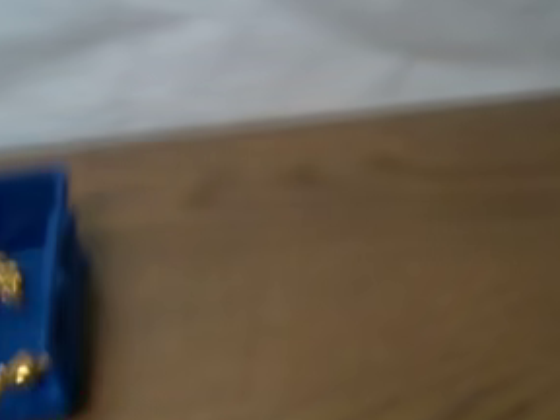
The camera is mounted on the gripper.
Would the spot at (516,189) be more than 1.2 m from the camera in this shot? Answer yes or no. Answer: No
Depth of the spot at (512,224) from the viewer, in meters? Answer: 0.520 m
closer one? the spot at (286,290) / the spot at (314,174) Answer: The spot at (286,290)
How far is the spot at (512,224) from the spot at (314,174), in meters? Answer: 0.172 m
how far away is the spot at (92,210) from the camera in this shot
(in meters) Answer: 0.535 m
